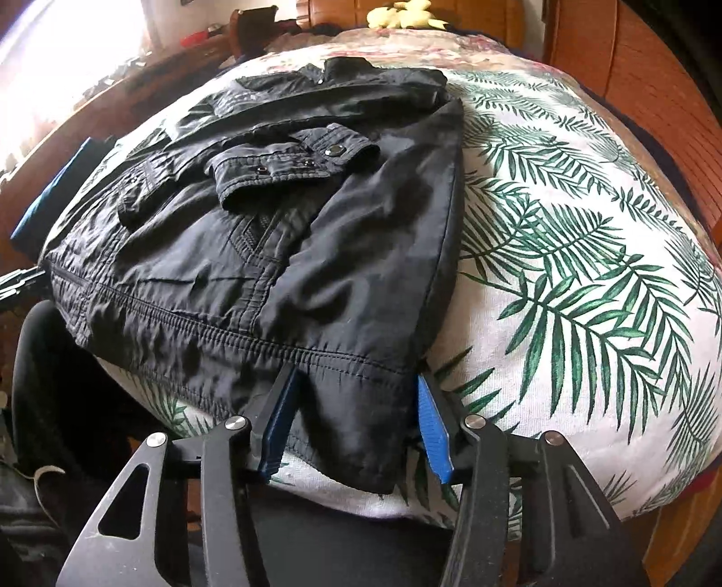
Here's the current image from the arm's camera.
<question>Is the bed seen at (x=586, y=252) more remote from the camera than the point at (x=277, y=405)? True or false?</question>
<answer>true</answer>
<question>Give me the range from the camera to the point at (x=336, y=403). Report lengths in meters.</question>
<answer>approximately 0.103 m</answer>
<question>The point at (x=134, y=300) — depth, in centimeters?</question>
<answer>approximately 14.6 cm</answer>
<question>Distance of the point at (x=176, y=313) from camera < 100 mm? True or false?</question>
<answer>false</answer>
